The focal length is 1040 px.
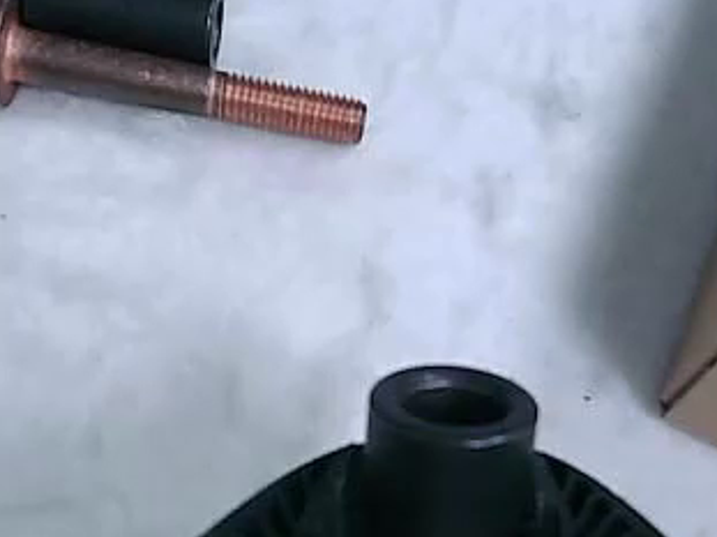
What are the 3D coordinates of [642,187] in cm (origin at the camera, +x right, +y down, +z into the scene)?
(5.9, -1.7, 21.2)

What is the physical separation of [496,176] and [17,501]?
0.106 metres

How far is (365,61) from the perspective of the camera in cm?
22.4

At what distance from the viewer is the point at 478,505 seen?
0.114m

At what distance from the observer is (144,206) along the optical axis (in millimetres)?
200

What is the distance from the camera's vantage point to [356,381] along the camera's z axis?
18.3cm

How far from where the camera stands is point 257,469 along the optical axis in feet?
0.572

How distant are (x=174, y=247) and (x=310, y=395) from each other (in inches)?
1.50

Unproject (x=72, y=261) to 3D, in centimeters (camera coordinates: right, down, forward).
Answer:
(-5.0, -0.1, 19.3)

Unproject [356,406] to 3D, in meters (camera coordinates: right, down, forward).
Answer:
(0.000, 0.024, 0.181)

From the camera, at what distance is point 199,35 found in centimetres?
19.8

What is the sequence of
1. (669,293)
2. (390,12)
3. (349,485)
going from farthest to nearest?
(390,12), (669,293), (349,485)

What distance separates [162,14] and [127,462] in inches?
3.15

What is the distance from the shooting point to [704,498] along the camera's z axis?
6.91 inches

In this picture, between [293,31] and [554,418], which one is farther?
[293,31]

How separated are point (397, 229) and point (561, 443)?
0.053 metres

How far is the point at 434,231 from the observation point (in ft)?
0.663

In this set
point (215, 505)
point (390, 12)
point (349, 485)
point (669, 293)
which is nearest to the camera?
point (349, 485)

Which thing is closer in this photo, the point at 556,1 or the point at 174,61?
the point at 174,61

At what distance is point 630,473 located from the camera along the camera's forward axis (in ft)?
0.583

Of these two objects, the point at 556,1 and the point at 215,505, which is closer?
the point at 215,505

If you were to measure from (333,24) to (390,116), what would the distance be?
0.027 metres

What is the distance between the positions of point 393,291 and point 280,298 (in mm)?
21
